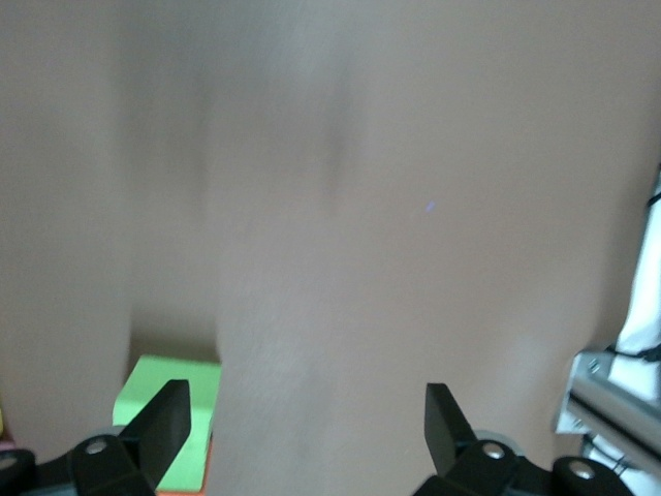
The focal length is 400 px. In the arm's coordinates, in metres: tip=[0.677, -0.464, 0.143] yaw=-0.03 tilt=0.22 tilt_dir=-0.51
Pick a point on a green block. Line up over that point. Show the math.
Green block: at (184, 475)
Where the gripper would land: (282, 298)
Gap right in the image: about -0.071 m
Gap up in the image: about -0.092 m
Image right, in the arm's axes = (cos(yaw), sin(yaw)) = (cos(-0.03), sin(-0.03)) = (1.000, -0.030)
Image up, in the arm's axes = (-sin(yaw), cos(yaw)) = (0.030, 1.000)
Move = gap right * image right + gap up * image up = -0.071 * (1.000, -0.030) + (-0.092) * (0.030, 1.000) = (-0.074, -0.090) m
New position = tip + move = (0.677, -0.464) + (-0.074, -0.090) = (0.603, -0.554) m
Length of the move = sqrt((-0.074)^2 + (-0.090)^2) = 0.117 m
Already lined up (within 0.02 m)? 0.117 >= 0.02, so no
